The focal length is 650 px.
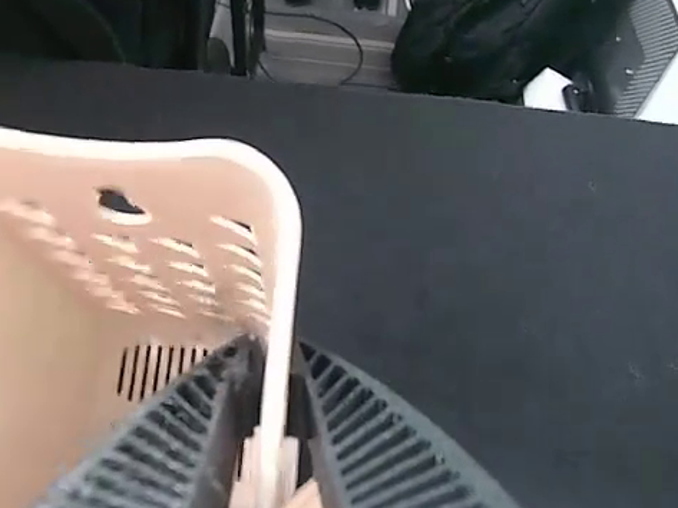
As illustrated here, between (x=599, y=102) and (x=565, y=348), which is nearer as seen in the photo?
(x=565, y=348)

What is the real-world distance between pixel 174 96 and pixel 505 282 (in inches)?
7.89

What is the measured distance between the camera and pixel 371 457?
9.7cm

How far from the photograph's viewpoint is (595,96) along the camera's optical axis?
0.72 metres

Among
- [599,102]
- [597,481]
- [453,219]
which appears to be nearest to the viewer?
[597,481]

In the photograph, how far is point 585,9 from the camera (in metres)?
0.70

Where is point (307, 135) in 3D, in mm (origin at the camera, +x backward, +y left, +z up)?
(-343, 17, 63)

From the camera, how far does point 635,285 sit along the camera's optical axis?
0.30m

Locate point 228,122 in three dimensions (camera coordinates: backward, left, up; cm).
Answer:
(-34.5, 5.9, 7.0)

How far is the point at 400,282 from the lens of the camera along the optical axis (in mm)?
298

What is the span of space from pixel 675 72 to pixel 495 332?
46.4 cm

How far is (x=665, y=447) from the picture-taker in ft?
0.87

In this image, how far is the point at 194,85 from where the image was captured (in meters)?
0.36

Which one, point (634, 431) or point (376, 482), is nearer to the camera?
point (376, 482)

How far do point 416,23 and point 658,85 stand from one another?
0.29 metres

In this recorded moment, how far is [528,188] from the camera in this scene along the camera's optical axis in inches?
13.02

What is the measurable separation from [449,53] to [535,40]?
0.10 m

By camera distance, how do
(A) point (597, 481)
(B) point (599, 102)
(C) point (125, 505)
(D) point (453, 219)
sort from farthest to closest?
(B) point (599, 102) > (D) point (453, 219) > (A) point (597, 481) > (C) point (125, 505)

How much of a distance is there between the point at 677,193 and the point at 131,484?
0.32 metres

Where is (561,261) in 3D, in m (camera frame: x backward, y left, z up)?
(-0.308, -0.103, -0.003)

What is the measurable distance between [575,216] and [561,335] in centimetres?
6.6

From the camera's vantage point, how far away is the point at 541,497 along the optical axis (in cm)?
25.1
